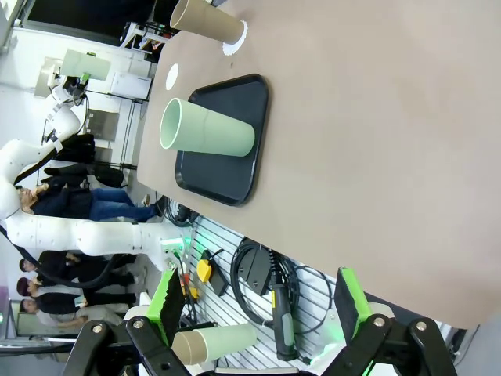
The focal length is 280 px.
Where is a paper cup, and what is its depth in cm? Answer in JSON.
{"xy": [190, 127], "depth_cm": 43.0}
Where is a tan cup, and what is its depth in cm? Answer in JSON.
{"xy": [193, 16], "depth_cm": 50.4}
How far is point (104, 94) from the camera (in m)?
3.64
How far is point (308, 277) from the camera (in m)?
0.59
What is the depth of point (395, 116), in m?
0.32
